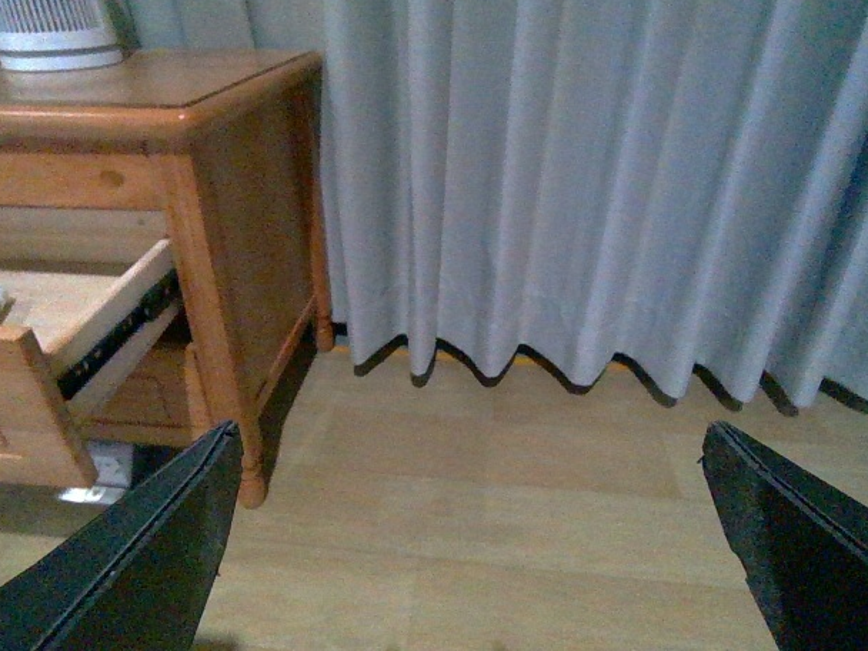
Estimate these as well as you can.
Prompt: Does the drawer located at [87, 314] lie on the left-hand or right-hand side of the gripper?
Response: Left

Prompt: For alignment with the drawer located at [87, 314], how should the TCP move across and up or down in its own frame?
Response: 10.7 inches to the left, 6.0 inches down

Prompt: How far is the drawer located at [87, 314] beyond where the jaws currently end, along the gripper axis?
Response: Around 12.1 inches

